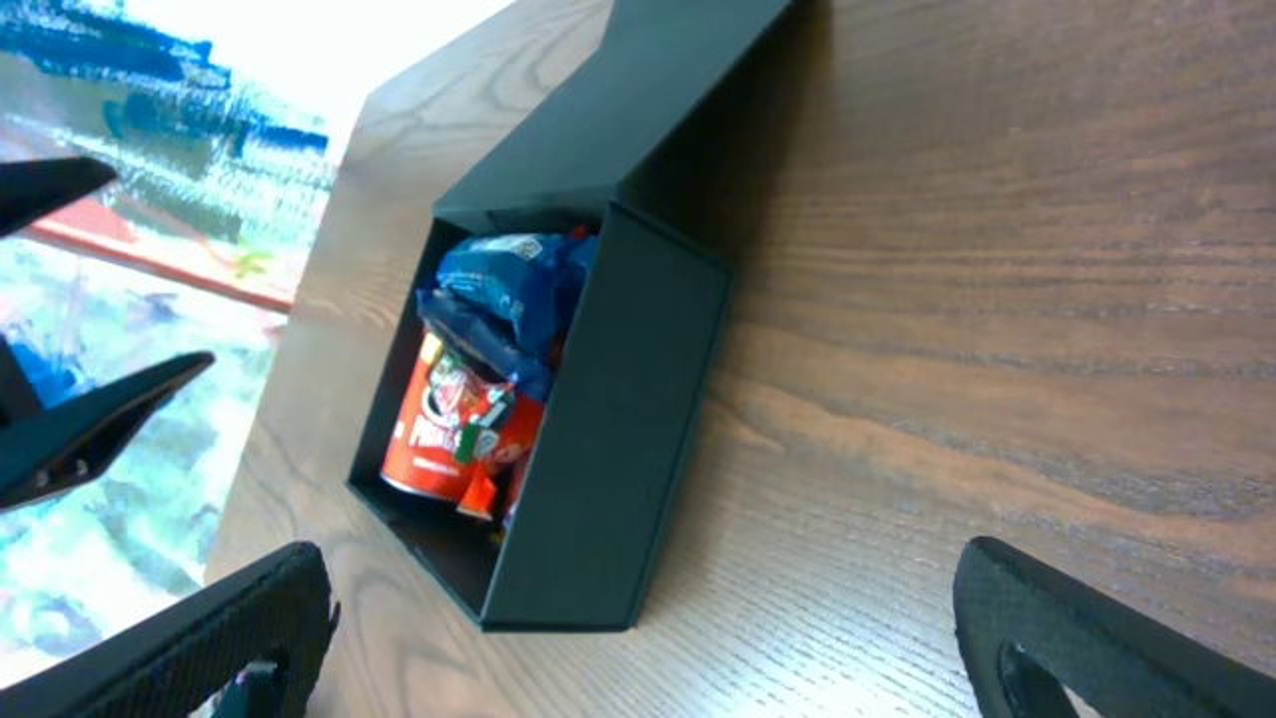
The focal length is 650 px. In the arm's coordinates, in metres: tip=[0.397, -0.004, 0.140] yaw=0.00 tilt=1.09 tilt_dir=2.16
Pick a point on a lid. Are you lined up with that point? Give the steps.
Lid: pixel (674, 42)
Spot straight below the gripper: (1008, 613)
Offset right in the picture ≈ -0.107 m
Offset up in the picture ≈ 0.302 m
Picture right, in the arm's axes = (cos(yaw), sin(yaw)) = (cos(0.00), sin(0.00)) = (1.000, 0.000)
Picture up, in the arm's axes = (-sin(yaw), cos(yaw)) = (0.000, 1.000)
Move = offset right * picture right + offset up * picture up = -0.107 * (1.000, 0.000) + 0.302 * (0.000, 1.000) = (-0.107, 0.302) m
New position = tip + move = (0.397, -0.004) + (-0.107, 0.302) = (0.290, 0.298) m
Length of the move = sqrt((-0.107)^2 + 0.302^2) = 0.320 m
Lined up (within 0.02 m)? 0.320 >= 0.02, so no
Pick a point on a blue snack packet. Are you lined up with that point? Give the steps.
Blue snack packet: pixel (515, 272)
Spot straight below the gripper: (1008, 613)
Offset right in the picture ≈ -0.142 m
Offset up in the picture ≈ 0.139 m
Picture right, in the arm's axes = (cos(yaw), sin(yaw)) = (cos(0.00), sin(0.00)) = (1.000, 0.000)
Picture up, in the arm's axes = (-sin(yaw), cos(yaw)) = (0.000, 1.000)
Move = offset right * picture right + offset up * picture up = -0.142 * (1.000, 0.000) + 0.139 * (0.000, 1.000) = (-0.142, 0.139) m
New position = tip + move = (0.397, -0.004) + (-0.142, 0.139) = (0.255, 0.135) m
Length of the move = sqrt((-0.142)^2 + 0.139^2) = 0.199 m
Lined up (within 0.02 m)? 0.199 >= 0.02, so no
